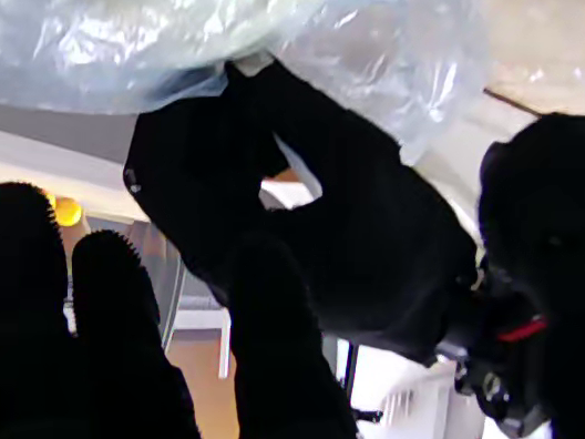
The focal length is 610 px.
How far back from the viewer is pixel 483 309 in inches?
9.95

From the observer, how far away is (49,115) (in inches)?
25.11

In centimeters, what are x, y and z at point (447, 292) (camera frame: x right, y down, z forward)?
(5.5, 2.7, 24.5)

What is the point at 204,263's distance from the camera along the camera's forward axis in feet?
0.685

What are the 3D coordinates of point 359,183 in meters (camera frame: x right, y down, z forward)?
(0.021, -0.012, 0.211)

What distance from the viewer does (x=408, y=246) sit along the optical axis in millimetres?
219

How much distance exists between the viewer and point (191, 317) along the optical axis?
36.18 inches

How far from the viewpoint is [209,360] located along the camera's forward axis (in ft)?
3.232

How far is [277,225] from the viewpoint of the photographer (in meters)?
0.208

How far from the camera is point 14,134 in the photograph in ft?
1.958

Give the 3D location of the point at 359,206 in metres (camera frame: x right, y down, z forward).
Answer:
(0.021, -0.004, 0.211)

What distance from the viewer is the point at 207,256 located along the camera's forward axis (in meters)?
0.206
